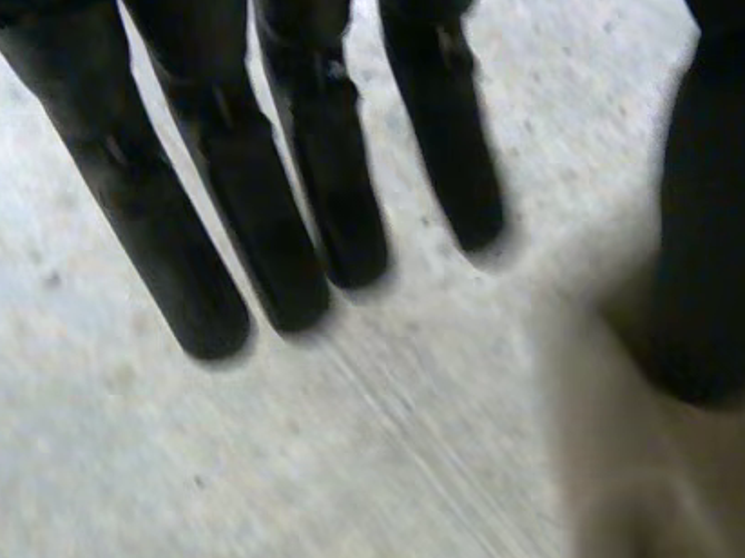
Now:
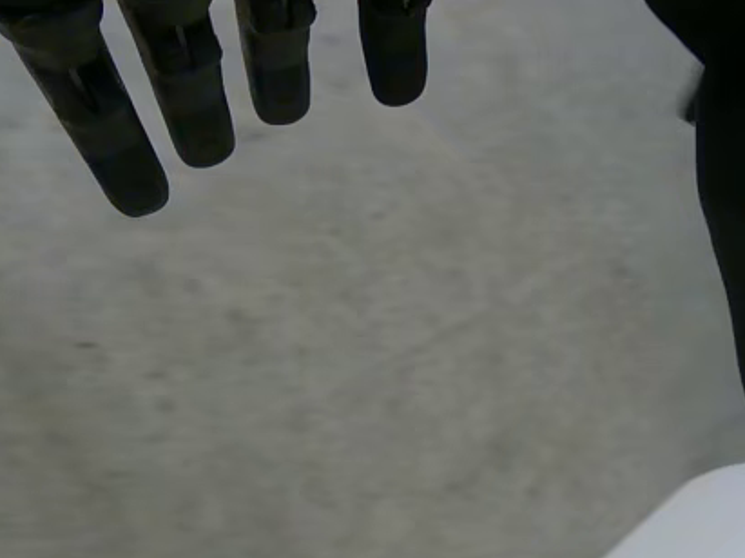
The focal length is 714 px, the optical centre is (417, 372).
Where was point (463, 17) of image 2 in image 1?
out of view
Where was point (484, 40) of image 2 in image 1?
out of view
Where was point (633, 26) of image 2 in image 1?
out of view
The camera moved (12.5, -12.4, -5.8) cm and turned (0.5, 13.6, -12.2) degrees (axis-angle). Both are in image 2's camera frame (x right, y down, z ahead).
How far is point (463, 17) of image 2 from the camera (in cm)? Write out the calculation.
In image 1: out of view, so can't triangulate
Estimated depth ≈ 90.9 cm
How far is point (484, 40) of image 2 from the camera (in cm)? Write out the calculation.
In image 1: out of view, so can't triangulate
Estimated depth ≈ 91.7 cm
